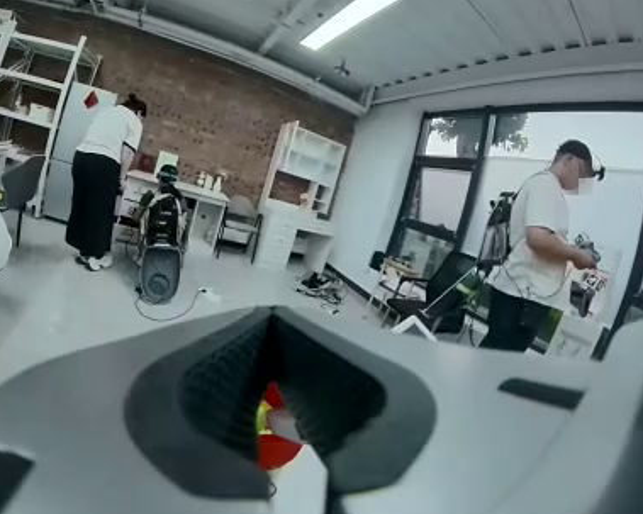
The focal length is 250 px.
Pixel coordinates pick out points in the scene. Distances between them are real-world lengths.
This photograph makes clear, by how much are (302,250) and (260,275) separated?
3.841 feet

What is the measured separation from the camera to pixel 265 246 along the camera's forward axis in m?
2.947

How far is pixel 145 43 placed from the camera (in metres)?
1.760

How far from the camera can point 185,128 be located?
243.3cm

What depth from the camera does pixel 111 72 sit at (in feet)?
5.608

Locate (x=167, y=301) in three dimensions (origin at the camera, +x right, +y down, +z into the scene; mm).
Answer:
(-1058, 363, 1633)

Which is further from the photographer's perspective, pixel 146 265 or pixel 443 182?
pixel 443 182

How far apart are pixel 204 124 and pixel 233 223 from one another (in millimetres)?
1271

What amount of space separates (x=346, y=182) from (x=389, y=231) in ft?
3.376

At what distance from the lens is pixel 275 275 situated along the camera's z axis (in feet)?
9.610

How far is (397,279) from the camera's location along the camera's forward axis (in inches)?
103.92

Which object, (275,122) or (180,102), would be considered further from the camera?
(275,122)

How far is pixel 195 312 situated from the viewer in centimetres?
168.3

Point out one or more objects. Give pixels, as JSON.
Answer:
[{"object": "red container", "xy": [277, 443]}]

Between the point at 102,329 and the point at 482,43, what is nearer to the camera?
the point at 102,329

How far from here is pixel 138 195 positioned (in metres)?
2.061

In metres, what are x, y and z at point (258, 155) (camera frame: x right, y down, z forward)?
(-0.795, -1.305, 3.041)

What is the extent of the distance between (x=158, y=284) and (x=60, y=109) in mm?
1920
